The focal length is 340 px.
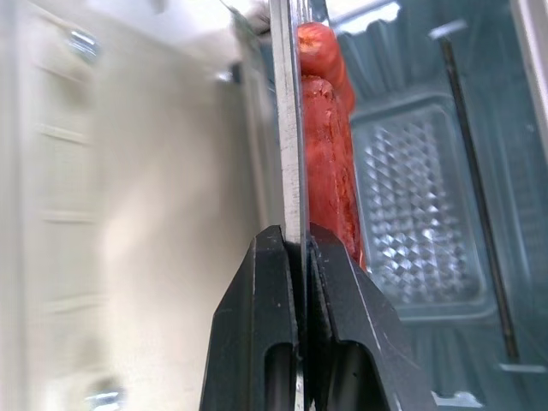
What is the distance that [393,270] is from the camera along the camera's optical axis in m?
0.392

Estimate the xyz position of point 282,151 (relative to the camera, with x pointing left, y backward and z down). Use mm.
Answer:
(-3, -75, -12)

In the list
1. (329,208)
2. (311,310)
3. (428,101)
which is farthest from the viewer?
(428,101)

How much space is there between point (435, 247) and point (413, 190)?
6.7 centimetres

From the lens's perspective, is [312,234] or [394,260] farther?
[394,260]

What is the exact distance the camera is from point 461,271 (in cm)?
35.5

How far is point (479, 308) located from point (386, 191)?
6.09 inches

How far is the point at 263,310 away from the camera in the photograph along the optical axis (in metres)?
0.061

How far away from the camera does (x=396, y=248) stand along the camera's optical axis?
391mm

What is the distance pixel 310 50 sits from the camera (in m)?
0.117

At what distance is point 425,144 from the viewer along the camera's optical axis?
374 millimetres

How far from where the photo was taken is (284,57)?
77 millimetres

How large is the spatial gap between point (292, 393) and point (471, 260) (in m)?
0.355

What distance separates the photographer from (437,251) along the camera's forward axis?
1.213ft

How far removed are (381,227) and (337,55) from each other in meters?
0.307

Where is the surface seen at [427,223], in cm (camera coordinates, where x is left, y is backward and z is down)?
(-17.8, -37.6, 1.9)

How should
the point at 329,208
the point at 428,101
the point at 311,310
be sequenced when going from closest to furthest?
1. the point at 311,310
2. the point at 329,208
3. the point at 428,101

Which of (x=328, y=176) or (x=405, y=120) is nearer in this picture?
(x=328, y=176)

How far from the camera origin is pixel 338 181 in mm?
104

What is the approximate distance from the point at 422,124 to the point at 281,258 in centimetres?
36.0

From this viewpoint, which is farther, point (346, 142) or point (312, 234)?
point (346, 142)

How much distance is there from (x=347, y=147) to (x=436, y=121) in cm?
30.3

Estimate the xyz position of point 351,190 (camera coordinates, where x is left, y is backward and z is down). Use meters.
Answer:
(-0.028, -0.113, -0.005)
